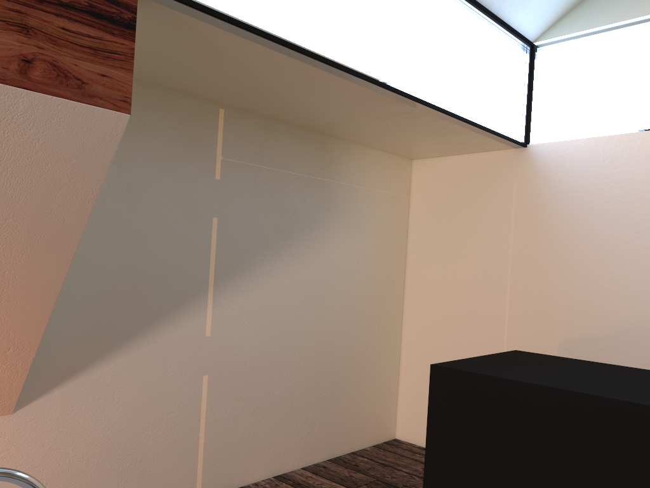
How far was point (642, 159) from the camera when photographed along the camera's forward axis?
9.38ft

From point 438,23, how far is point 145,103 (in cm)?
143

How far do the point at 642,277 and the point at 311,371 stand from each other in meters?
1.81

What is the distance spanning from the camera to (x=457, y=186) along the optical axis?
359 cm

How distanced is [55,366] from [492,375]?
171 cm

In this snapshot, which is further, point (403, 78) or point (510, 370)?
point (403, 78)

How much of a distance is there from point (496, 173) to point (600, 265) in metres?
0.82

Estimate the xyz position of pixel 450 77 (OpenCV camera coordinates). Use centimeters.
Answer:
(62, -93, 278)

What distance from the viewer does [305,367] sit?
320cm

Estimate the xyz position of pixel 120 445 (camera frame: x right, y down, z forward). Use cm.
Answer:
(-88, 77, 243)

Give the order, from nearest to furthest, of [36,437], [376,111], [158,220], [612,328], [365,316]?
[36,437]
[158,220]
[376,111]
[612,328]
[365,316]

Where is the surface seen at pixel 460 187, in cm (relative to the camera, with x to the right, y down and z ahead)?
(86, -50, 358)

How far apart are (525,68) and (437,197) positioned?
0.92m

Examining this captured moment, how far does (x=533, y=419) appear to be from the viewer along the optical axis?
207cm

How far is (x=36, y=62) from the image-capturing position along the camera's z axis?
138 centimetres

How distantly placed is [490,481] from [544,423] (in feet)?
1.13

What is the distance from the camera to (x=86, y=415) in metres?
2.31

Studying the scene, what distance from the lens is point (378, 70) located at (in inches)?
93.5

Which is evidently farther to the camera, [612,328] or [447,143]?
[447,143]

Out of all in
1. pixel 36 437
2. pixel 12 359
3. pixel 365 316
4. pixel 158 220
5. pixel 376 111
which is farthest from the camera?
pixel 365 316

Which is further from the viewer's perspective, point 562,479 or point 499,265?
point 499,265

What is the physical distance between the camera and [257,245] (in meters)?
2.90

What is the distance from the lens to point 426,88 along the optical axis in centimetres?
263
